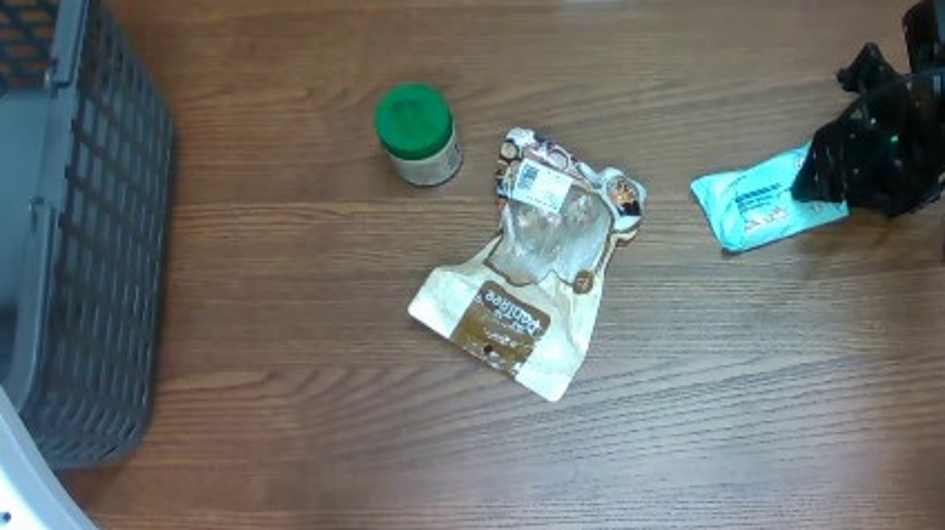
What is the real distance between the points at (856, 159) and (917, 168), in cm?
5.5
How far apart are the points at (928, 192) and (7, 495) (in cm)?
70.9
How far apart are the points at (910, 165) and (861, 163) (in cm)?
4.7
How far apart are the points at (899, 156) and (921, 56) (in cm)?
8.1
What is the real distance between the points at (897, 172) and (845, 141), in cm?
5.1
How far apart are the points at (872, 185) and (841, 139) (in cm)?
4.7
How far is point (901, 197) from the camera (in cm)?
85.8
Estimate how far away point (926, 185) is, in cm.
87.4
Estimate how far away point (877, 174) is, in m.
0.844
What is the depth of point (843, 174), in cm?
83.9
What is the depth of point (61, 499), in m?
0.417
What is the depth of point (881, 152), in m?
0.832
